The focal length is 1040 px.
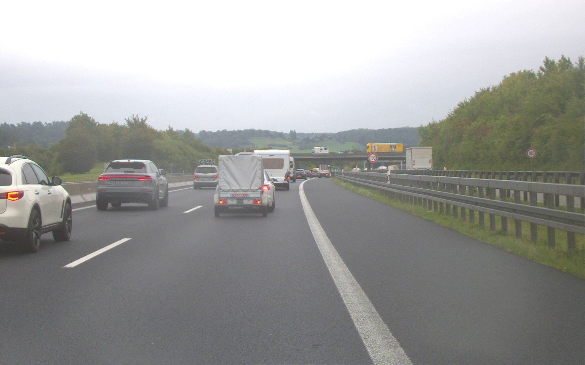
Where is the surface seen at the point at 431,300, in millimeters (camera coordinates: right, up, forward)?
(1586, -1354, 11733)

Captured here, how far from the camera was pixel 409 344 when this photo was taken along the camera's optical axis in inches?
344

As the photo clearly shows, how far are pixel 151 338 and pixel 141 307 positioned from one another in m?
2.04

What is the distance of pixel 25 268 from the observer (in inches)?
603

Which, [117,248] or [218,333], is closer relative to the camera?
[218,333]

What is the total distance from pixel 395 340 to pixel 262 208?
21.2 metres

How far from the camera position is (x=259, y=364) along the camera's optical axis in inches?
313

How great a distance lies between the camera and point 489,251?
1834 centimetres

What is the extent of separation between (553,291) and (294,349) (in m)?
5.08

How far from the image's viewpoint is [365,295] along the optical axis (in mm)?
12181

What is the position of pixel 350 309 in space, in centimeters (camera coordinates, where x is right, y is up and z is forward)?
(64, -137, 1103)

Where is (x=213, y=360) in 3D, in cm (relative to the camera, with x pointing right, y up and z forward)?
(-60, -141, 813)

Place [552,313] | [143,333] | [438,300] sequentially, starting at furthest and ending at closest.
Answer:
[438,300], [552,313], [143,333]

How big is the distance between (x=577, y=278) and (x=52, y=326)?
7.42 metres

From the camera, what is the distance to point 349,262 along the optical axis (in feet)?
53.0

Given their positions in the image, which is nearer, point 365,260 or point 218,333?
point 218,333

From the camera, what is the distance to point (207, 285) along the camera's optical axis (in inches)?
518

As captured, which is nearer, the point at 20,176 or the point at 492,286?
the point at 492,286

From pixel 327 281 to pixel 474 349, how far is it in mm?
5015

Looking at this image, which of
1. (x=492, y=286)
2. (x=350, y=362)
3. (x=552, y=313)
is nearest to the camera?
(x=350, y=362)

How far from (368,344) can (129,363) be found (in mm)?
2081

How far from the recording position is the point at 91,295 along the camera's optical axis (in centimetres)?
1216

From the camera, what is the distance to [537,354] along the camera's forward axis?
8413 mm
